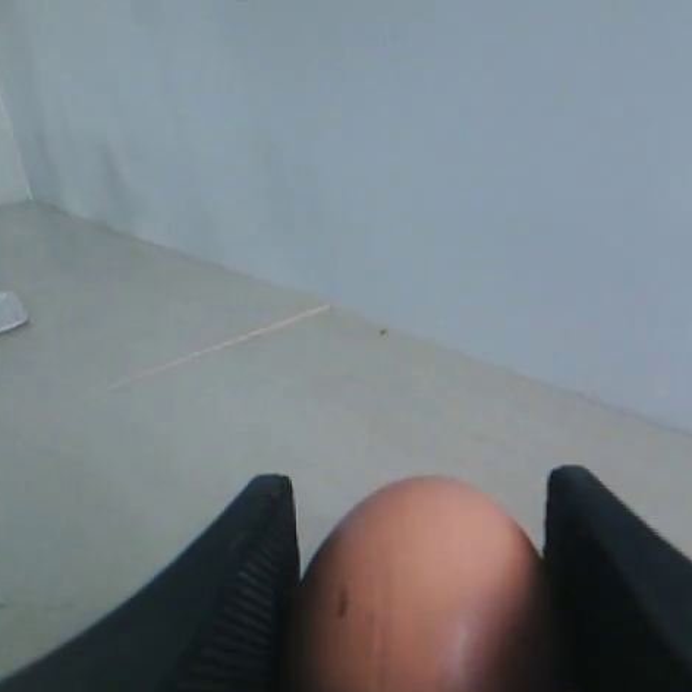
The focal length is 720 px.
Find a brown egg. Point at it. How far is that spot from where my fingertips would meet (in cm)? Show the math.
Where the fingertips would meet: at (418, 525), depth ≈ 12.0 cm
Brown egg: at (422, 601), depth ≈ 9.1 cm
Ahead = object depth − fingertip depth = 9.1 − 12.0 = -2.9 cm
Right of the fingertips ≈ 0.0 cm
Down from the fingertips ≈ 0.1 cm
Distance = √(ahead² + right² + down²) = √((-2.9)² + 0.0² + 0.1²) = 2.9 cm
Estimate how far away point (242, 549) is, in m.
0.091
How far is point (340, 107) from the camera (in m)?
0.706
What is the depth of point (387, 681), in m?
0.085
